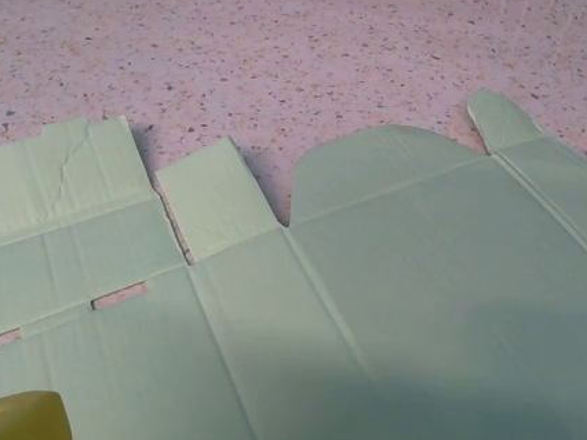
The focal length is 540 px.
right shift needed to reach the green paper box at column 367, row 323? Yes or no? yes
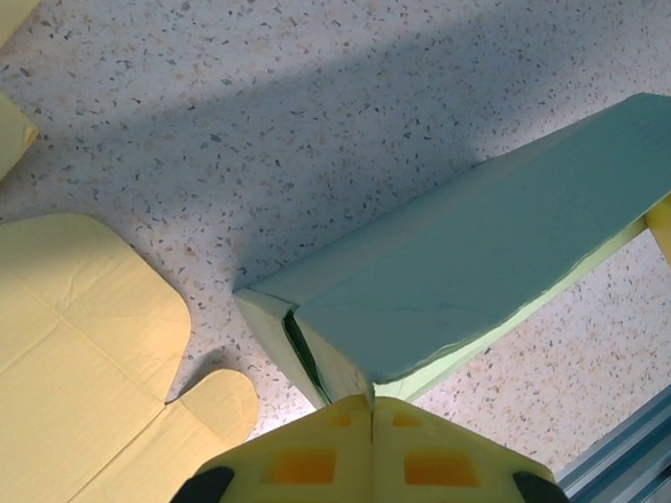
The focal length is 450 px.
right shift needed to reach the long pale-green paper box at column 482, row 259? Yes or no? yes
